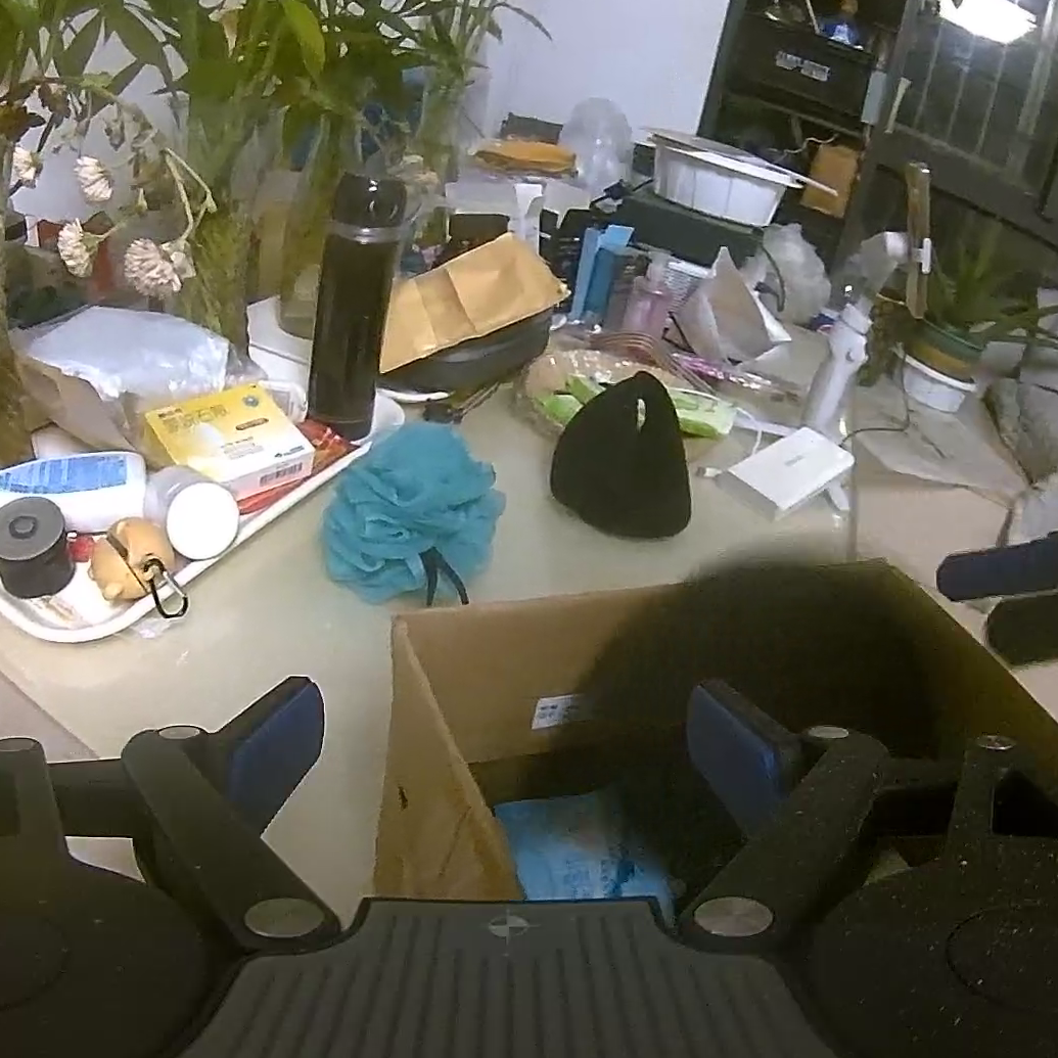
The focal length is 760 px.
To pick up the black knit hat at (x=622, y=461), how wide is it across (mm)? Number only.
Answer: 129
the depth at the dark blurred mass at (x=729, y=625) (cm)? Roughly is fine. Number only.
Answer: 33
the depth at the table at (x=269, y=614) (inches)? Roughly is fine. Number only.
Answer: 19
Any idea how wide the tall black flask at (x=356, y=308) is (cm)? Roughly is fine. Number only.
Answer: 6
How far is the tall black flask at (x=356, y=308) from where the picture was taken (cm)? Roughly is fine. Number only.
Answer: 62
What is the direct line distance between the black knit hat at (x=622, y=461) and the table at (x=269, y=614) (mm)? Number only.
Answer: 329
